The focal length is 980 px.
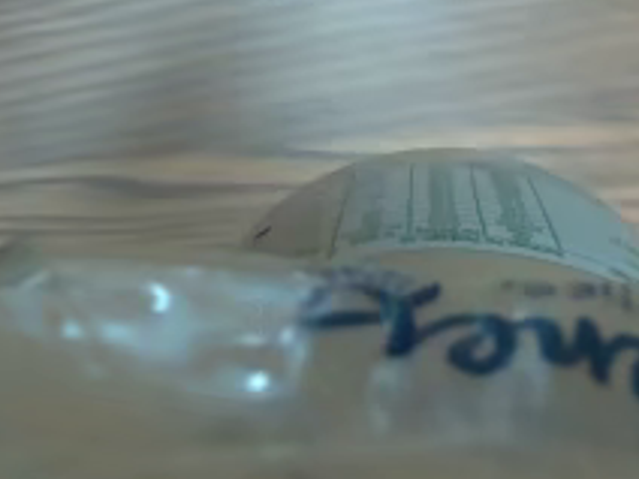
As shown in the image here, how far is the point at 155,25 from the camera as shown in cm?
37.3

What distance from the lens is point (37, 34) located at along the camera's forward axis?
14.58 inches

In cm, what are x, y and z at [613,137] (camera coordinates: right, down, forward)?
(12.2, -4.2, 39.2)

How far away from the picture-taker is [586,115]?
39.0 centimetres

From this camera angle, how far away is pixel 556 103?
38.9 cm

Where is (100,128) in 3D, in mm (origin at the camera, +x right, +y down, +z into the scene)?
(-81, -42, 377)

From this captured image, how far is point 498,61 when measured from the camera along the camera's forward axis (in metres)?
0.385

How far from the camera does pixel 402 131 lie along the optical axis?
386mm

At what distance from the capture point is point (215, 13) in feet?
1.226

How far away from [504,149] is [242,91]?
106mm

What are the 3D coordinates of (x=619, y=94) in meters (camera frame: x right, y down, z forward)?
(0.124, -0.060, 0.390)

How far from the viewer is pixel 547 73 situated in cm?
38.6

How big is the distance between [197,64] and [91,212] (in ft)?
0.224

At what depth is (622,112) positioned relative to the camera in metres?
0.391
